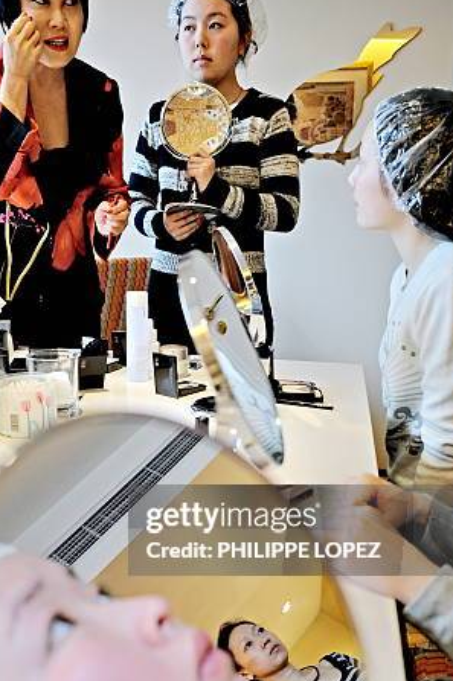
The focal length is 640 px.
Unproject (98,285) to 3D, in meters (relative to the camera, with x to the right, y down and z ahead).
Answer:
(-0.41, -0.17, 2.05)

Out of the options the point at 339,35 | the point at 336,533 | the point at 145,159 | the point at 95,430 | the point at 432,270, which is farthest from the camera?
the point at 339,35

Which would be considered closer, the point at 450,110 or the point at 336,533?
the point at 336,533

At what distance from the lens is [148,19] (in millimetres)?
2550

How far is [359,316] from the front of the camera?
277 cm

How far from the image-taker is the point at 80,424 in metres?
0.35

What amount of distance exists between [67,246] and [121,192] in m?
0.24

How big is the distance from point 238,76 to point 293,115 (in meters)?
0.28

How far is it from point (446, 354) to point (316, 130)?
1.61 m

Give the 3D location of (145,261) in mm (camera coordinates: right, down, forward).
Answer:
(-314, -306, 2507)

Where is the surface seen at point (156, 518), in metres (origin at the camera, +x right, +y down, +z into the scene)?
(-0.04, 0.11, 0.38)

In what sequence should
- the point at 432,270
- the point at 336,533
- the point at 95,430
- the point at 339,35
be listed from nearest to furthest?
the point at 95,430 < the point at 336,533 < the point at 432,270 < the point at 339,35

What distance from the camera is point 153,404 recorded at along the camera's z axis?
53.2 inches

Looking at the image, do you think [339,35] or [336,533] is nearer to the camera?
[336,533]

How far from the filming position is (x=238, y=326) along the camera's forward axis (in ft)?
2.20

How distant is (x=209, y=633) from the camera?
0.32 meters

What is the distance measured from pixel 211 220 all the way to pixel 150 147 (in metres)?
0.29

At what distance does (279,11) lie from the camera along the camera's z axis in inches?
102

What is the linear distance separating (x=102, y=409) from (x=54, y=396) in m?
0.83

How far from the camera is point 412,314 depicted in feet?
3.32

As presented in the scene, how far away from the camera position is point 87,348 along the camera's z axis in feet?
5.04

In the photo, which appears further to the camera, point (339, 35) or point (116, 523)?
point (339, 35)

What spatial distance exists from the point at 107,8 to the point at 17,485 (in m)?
2.60
